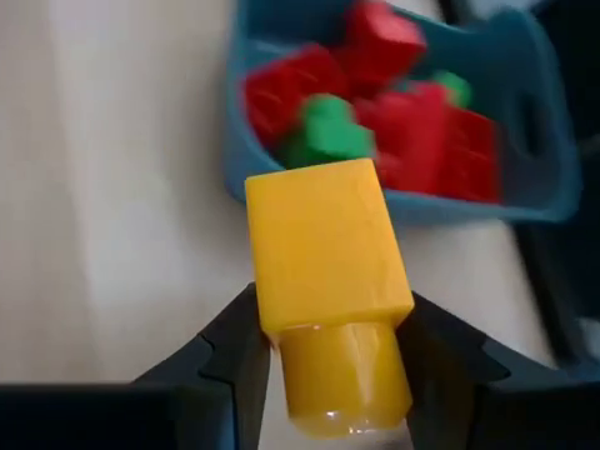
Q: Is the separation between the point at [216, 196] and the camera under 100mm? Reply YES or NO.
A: NO
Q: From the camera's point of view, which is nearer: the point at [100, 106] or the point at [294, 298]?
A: point at [294, 298]
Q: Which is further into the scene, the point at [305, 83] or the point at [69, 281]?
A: point at [305, 83]
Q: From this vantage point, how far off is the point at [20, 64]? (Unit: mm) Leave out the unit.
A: 203
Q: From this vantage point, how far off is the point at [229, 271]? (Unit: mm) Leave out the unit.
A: 223
